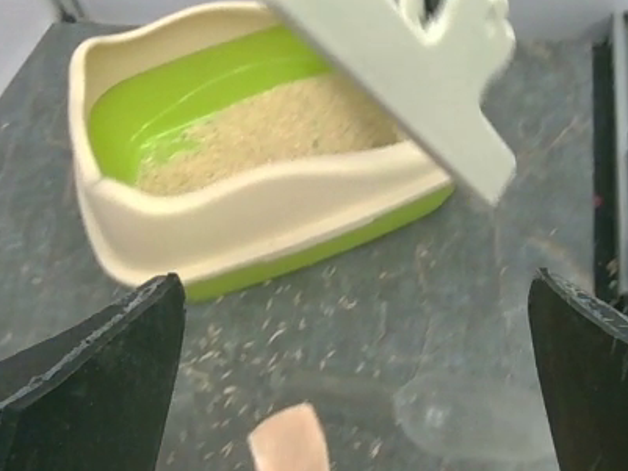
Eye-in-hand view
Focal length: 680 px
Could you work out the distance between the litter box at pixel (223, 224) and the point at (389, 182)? Roughly 13.9 cm.
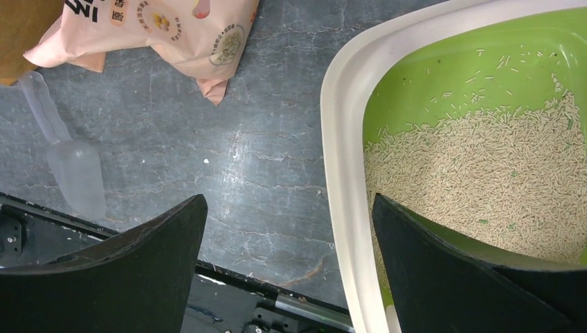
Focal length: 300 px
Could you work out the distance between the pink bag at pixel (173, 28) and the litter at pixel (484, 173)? Roughly 35.6 cm.
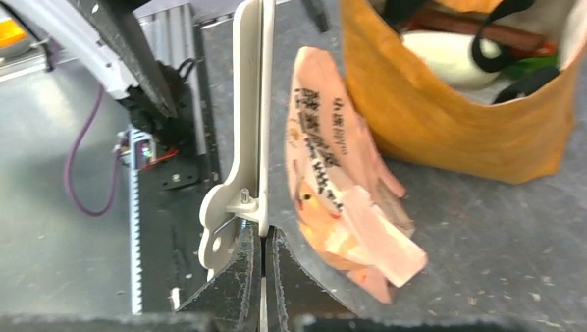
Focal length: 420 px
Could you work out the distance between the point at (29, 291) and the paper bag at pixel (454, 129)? Roughly 61.8 cm.
